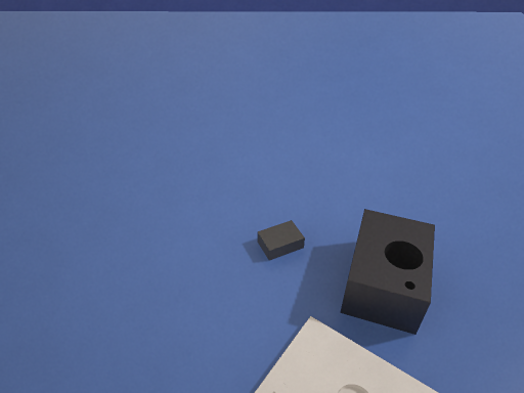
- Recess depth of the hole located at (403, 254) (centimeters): 3.3
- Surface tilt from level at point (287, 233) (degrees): 0
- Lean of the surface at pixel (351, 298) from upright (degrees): 0
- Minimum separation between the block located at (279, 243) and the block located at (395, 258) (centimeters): 5.3
